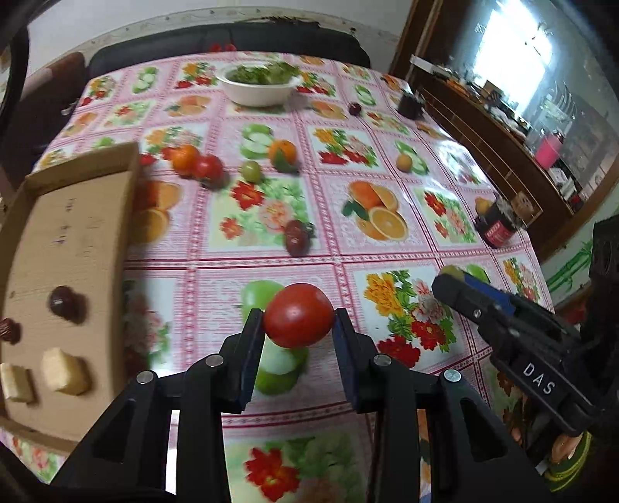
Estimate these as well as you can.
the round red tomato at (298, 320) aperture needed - 1.4 inches
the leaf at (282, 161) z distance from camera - 9.6 inches
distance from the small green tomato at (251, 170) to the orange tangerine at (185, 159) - 2.8 inches
